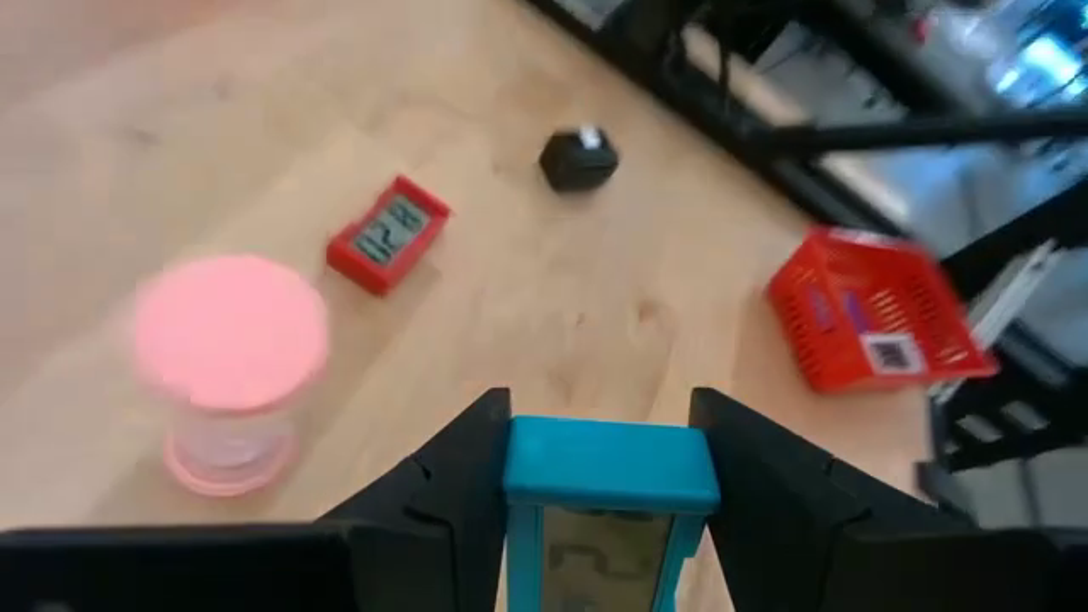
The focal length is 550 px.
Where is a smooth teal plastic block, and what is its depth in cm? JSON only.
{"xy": [609, 468], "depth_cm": 8.6}
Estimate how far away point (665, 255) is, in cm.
38.5
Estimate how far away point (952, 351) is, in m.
0.421
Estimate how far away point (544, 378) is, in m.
0.291
